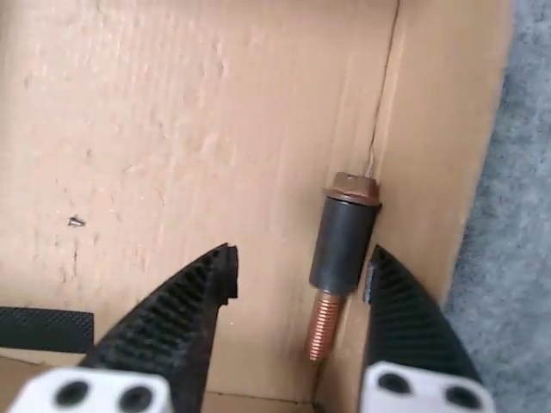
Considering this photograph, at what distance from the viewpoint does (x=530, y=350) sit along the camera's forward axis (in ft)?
0.54

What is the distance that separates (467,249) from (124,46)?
16.3cm

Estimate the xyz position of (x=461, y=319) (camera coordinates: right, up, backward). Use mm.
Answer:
(80, -49, -164)

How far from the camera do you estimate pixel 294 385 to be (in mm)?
176

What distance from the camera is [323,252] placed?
153mm

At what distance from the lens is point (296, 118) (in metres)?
0.16

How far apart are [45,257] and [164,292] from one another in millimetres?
96

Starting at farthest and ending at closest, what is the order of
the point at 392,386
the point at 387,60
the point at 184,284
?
the point at 387,60 > the point at 184,284 > the point at 392,386

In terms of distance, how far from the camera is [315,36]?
0.15 m

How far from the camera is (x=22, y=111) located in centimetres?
16.4

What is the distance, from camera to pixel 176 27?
156 millimetres

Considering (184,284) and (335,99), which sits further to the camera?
(335,99)

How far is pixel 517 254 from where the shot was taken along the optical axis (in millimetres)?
161

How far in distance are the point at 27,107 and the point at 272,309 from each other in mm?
134

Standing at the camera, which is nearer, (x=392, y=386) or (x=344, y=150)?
(x=392, y=386)

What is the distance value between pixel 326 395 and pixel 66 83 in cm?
17.0

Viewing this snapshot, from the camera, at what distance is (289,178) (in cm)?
16.2

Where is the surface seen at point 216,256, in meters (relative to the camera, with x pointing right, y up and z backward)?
(-0.017, -0.017, -0.123)

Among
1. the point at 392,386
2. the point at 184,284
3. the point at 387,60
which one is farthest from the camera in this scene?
the point at 387,60

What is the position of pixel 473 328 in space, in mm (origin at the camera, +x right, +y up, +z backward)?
(86, -53, -164)

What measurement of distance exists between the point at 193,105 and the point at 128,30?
1.52 inches

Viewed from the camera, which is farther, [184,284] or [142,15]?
[142,15]

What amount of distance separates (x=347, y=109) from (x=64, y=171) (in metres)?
0.12
